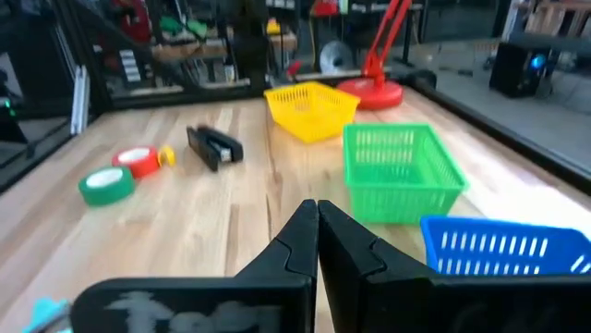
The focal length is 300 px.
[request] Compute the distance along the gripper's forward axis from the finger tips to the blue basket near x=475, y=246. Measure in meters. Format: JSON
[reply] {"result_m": 0.109}
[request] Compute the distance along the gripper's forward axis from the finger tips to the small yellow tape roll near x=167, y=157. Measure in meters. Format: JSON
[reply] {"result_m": 0.333}
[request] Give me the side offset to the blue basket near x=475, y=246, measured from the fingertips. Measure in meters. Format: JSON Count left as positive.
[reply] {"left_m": -0.137}
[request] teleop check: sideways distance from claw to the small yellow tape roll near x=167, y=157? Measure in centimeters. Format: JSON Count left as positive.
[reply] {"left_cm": 20.1}
